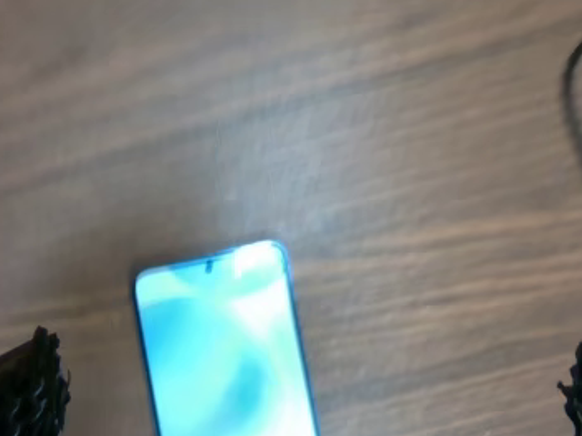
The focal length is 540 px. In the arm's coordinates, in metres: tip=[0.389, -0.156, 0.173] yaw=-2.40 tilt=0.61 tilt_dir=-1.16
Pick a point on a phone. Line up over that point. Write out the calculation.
Phone: at (215, 301)
Spot straight below the gripper: (241, 287)
Gap right in the picture ≈ -0.013 m
Gap up in the picture ≈ -0.007 m
Picture right, in the arm's axes = (cos(yaw), sin(yaw)) = (cos(-2.40), sin(-2.40)) = (-0.737, -0.675)
Picture up, in the arm's axes = (-sin(yaw), cos(yaw)) = (0.675, -0.737)
Move = gap right × picture right + gap up × picture up = -0.013 × (-0.737, -0.675) + (-0.007) × (0.675, -0.737) = (0.005, 0.014) m
Goal = tip + move = (0.389, -0.156) + (0.005, 0.014) = (0.394, -0.142) m
Distance to move = √(0.005² + 0.014²) = 0.015 m
Already lined up (within 0.02 m)? 0.015 < 0.02, so yes
